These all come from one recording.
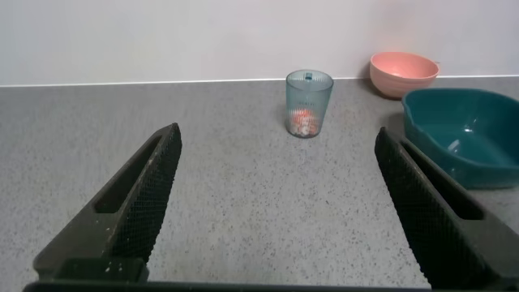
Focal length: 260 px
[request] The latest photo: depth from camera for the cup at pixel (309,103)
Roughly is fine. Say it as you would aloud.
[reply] Four hundred fifty-four millimetres
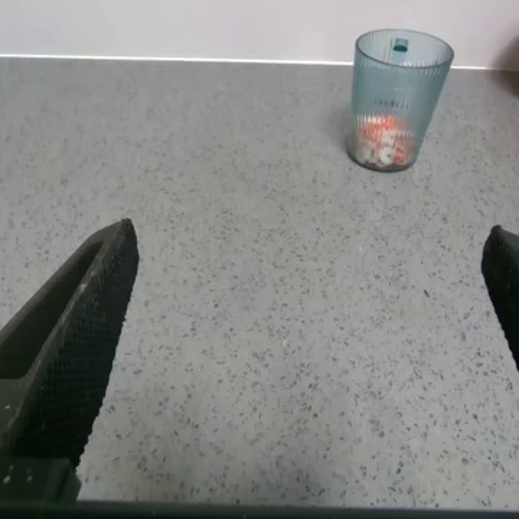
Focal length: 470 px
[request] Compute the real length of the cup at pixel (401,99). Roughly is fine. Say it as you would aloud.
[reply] One hundred thirty-eight millimetres
